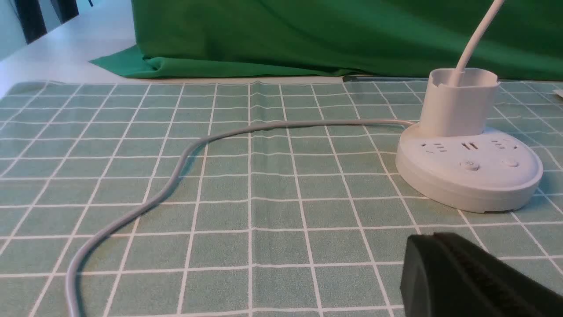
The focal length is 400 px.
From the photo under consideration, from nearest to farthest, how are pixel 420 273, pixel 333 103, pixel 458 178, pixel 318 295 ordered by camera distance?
pixel 420 273 < pixel 318 295 < pixel 458 178 < pixel 333 103

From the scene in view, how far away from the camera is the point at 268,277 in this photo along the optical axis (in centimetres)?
29.8

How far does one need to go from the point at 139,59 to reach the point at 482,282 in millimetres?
657

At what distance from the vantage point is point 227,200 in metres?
0.370

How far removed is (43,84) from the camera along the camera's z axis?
1.876 ft

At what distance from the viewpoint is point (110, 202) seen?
1.196 feet

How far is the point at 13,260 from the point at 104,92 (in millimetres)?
305

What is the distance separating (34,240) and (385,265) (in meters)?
0.282

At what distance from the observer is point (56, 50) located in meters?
0.689

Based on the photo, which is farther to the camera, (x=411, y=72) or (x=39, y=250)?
(x=411, y=72)

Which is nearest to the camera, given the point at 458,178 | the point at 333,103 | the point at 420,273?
the point at 420,273

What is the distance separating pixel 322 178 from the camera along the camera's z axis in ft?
1.314

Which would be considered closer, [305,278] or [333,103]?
[305,278]

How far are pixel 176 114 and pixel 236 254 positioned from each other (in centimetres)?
25.5

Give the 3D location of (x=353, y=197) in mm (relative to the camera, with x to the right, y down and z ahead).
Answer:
(67, 33, 377)

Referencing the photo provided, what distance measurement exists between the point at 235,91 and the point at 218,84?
0.036m

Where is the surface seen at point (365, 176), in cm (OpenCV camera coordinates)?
(8.4, 1.4, 40.5)

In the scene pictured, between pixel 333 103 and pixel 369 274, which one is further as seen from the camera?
pixel 333 103

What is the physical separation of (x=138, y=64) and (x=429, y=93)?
0.454 metres

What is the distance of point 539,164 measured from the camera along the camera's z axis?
0.383 metres

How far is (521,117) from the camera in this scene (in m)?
0.517

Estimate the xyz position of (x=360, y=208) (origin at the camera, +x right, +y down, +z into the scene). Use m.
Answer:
(0.071, 0.042, 0.364)

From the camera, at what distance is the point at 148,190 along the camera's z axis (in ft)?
1.248
